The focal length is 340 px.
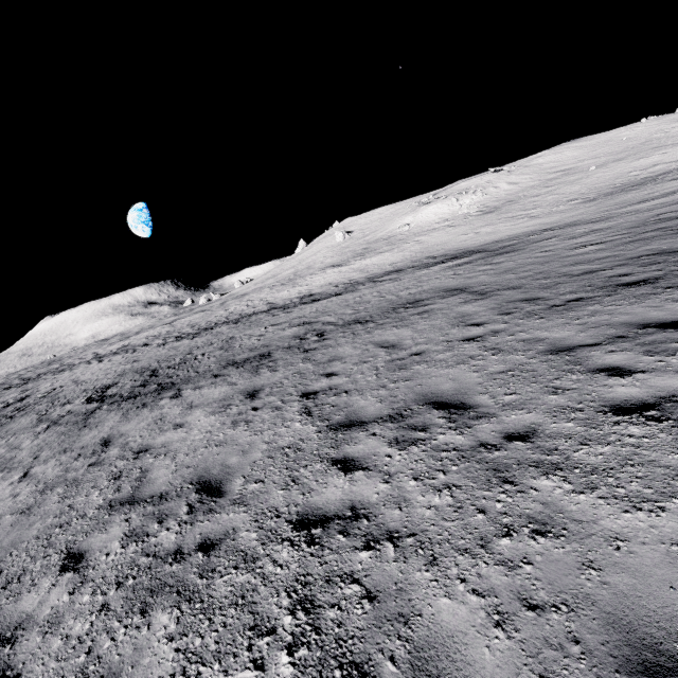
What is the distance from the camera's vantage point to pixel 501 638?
238cm

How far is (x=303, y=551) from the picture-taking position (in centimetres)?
366

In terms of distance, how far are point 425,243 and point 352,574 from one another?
37709 millimetres

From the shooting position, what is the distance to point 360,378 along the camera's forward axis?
7.93 m

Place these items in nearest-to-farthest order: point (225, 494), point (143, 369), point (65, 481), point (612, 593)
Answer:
point (612, 593)
point (225, 494)
point (65, 481)
point (143, 369)

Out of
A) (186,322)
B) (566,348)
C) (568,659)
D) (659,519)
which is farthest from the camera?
(186,322)

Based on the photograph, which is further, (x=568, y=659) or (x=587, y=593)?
(x=587, y=593)

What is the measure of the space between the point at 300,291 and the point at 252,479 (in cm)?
3183

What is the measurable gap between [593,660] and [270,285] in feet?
183

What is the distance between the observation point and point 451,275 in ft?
56.7

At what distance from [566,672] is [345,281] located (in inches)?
1225

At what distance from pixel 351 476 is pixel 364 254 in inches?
1676

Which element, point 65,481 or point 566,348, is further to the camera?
point 65,481

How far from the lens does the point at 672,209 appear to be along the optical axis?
15625 millimetres

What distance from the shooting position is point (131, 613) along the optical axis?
360 cm

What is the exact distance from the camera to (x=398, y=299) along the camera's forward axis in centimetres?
1582

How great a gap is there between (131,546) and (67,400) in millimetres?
17775

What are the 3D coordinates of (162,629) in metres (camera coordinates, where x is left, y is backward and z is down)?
(1.72, -3.30, 2.83)

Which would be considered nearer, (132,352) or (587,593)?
(587,593)

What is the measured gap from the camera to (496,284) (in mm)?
12539

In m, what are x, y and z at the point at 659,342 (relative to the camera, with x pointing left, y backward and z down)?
(-5.04, -5.33, 0.06)

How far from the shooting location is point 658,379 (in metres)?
4.48

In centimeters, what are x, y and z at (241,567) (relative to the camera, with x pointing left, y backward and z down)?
(108, -372, 251)
